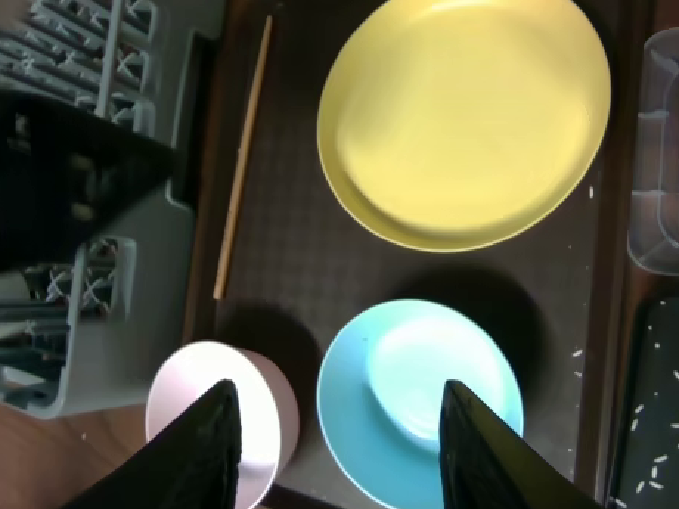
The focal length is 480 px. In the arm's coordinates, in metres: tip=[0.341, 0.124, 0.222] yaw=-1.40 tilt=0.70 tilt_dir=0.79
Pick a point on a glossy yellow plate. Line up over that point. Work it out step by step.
Glossy yellow plate: at (464, 108)
Going straight down, the gripper lands at: (492, 347)
Error right in the picture ≈ -0.016 m
Error up in the picture ≈ 0.154 m
Picture right, in the arm's axes = (cos(yaw), sin(yaw)) = (cos(-1.40), sin(-1.40)) = (0.170, -0.985)
Picture up, in the arm's axes = (-sin(yaw), cos(yaw)) = (0.985, 0.170)
Move = error right * picture right + error up * picture up = -0.016 * (0.170, -0.985) + 0.154 * (0.985, 0.170) = (0.149, 0.042) m
Goal = tip + move = (0.341, 0.124) + (0.149, 0.042) = (0.490, 0.166) m
Length of the move = sqrt(0.149^2 + 0.042^2) = 0.155 m
Lined up already (within 0.02 m)? 0.155 >= 0.02, so no
